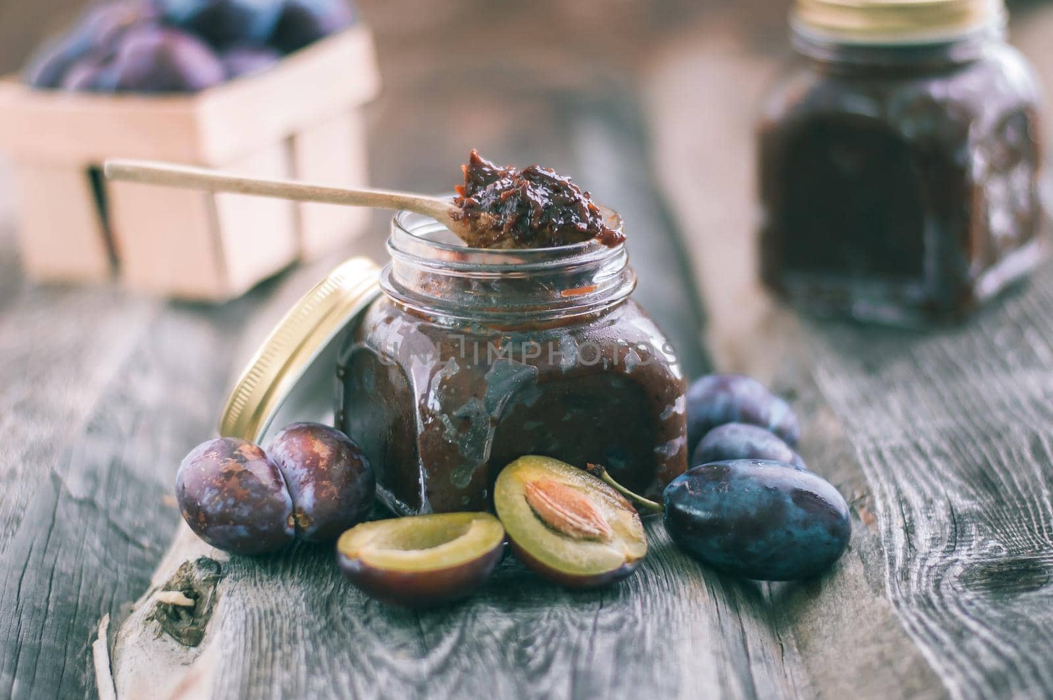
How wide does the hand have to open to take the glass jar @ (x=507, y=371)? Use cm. 8.9
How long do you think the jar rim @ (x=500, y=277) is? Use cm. 6.5
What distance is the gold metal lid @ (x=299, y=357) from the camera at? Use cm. 44.8
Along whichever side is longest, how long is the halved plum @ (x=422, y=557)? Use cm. 3.9
